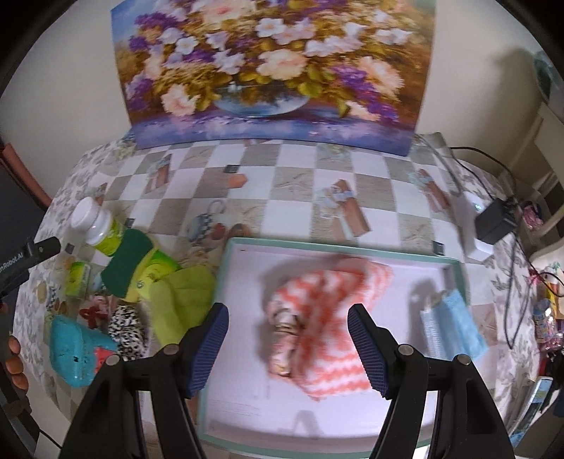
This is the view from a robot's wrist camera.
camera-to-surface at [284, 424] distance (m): 0.177
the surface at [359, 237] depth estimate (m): 0.269
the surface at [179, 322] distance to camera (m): 0.194
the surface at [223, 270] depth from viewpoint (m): 0.229
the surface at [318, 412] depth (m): 0.182
